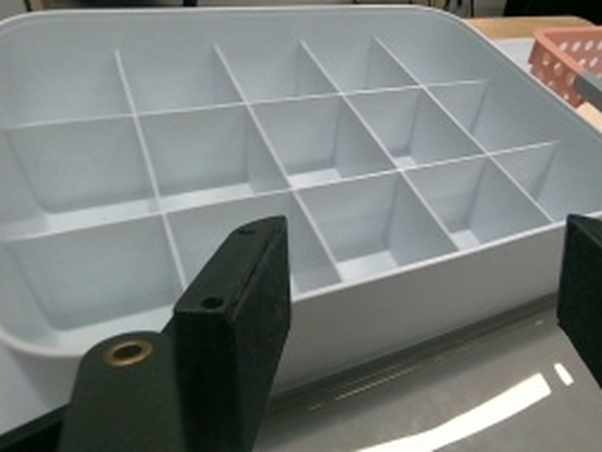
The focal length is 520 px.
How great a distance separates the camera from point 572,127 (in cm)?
29.9

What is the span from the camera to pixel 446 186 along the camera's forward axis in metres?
0.296

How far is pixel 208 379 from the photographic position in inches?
2.76

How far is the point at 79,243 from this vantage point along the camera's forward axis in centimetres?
22.9

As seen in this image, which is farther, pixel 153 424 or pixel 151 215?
pixel 151 215

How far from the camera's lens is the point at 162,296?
0.861ft

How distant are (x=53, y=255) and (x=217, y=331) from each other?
0.186 metres

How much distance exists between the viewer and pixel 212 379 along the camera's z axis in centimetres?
7.0

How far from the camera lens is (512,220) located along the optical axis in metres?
0.281

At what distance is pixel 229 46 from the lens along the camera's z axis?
0.359m

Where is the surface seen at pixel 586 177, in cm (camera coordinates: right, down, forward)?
(17.4, -3.0, 29.4)

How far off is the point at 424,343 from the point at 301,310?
0.098 metres

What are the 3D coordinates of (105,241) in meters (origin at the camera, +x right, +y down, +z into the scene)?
(-0.082, 0.007, 0.233)

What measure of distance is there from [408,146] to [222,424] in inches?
12.69

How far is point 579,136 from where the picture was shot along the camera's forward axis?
0.295 meters

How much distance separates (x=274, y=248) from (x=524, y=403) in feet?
0.700

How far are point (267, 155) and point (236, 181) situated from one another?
6.0 centimetres

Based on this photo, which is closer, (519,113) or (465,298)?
(465,298)

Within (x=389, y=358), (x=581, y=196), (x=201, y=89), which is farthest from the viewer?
(x=201, y=89)

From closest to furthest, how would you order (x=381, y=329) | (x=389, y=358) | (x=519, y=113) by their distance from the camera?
(x=381, y=329)
(x=389, y=358)
(x=519, y=113)

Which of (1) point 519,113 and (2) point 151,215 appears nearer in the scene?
(2) point 151,215

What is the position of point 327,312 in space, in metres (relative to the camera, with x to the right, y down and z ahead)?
(0.010, 0.033, 0.196)

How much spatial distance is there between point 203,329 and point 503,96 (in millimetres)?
340
